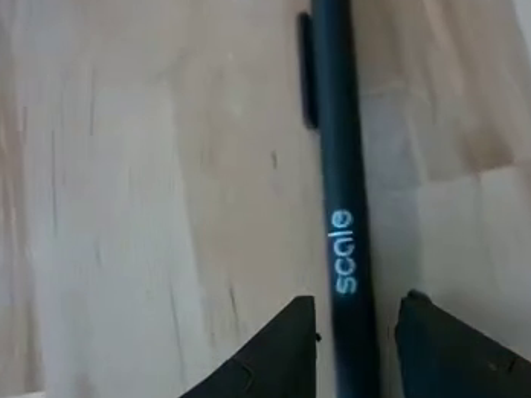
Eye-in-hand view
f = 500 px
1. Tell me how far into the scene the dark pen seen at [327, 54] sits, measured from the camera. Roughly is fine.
From the viewpoint of this photo, the dark pen seen at [327, 54] is 11 cm away.
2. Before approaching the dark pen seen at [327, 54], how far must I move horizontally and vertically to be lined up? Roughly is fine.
Along its own axes, the gripper should go toward the dark pen seen at [327, 54] by 1 cm to the left and 6 cm up.
